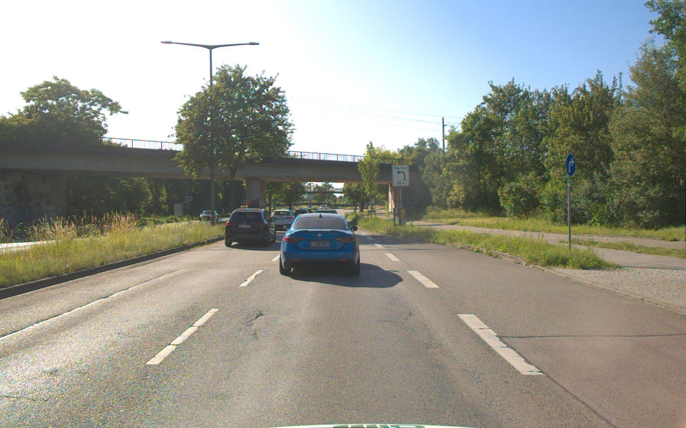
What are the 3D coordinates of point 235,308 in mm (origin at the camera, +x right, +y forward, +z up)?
(-1755, 8951, -1456)

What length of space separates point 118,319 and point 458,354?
469 centimetres

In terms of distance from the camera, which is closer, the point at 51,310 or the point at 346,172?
the point at 51,310

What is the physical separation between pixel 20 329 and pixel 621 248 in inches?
665

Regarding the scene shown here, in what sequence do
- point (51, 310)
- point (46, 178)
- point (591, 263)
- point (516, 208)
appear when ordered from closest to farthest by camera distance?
1. point (51, 310)
2. point (591, 263)
3. point (516, 208)
4. point (46, 178)

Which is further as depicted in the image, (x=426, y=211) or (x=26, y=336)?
(x=426, y=211)

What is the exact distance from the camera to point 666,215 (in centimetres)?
2377

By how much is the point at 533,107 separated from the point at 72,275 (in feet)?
180

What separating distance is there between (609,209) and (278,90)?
23.3m

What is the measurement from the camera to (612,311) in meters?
8.80

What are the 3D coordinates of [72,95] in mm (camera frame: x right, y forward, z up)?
(-31855, 66526, 12729)

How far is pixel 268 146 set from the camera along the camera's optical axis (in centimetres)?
3889

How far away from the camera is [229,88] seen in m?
39.7

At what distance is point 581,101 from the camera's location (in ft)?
98.4

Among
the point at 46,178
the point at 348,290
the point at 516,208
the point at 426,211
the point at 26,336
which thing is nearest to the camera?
the point at 26,336

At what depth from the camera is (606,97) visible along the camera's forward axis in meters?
30.3

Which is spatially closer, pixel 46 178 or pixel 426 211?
pixel 46 178

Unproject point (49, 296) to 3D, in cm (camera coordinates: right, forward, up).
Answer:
(-528, 1019, -145)

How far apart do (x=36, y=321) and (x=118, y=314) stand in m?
1.06

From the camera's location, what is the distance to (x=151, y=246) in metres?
18.4

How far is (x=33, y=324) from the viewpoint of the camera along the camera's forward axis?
7.75m

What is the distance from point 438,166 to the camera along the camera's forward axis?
65.7 meters

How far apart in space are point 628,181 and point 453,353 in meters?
22.2
